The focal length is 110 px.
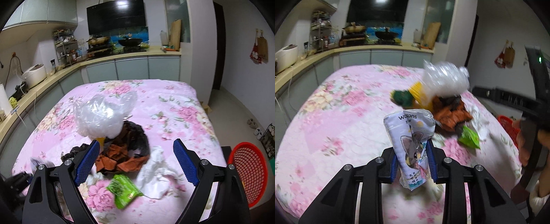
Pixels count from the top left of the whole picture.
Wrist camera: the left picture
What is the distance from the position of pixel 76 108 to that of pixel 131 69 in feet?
3.500

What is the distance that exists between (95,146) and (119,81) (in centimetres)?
48.4

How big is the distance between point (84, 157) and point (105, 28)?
1677 millimetres

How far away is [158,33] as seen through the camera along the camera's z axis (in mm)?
1266

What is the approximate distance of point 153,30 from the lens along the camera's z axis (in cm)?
123.8

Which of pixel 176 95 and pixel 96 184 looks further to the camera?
pixel 176 95

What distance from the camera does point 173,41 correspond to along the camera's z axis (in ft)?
3.336

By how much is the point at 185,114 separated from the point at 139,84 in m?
0.269

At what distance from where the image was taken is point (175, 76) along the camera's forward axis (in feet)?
3.814

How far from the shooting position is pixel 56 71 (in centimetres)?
94.4

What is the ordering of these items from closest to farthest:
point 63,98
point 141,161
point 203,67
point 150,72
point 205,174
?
point 205,174 < point 141,161 < point 63,98 < point 203,67 < point 150,72

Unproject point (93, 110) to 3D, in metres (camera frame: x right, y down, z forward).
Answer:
(-0.063, -0.003, 0.145)

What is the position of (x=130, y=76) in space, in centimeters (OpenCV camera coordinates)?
(-6.9, -41.7, 116.4)

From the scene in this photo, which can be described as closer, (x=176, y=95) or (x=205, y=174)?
(x=205, y=174)

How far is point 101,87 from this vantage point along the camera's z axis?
1.618ft

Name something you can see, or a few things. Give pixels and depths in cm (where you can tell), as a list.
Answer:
- red basket (247, 174)
- brown paper scraps (120, 160): 15.8 cm
- white tissue (156, 174): 15.2 cm
- green packet (123, 192): 13.1 cm

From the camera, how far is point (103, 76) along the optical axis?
1.148 metres

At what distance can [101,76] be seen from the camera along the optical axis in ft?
3.745
